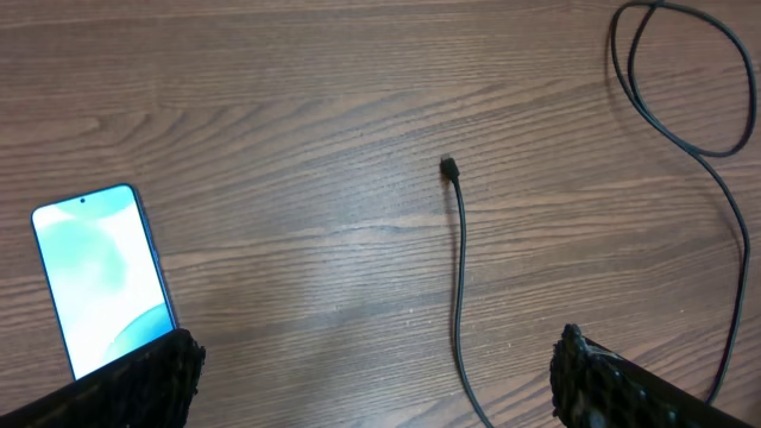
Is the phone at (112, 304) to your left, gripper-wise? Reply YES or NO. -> YES
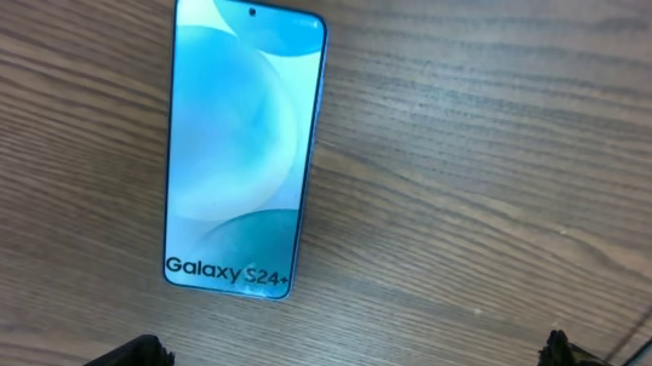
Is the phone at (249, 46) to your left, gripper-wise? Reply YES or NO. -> YES
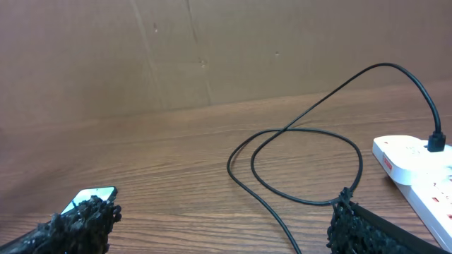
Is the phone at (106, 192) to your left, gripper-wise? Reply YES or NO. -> YES
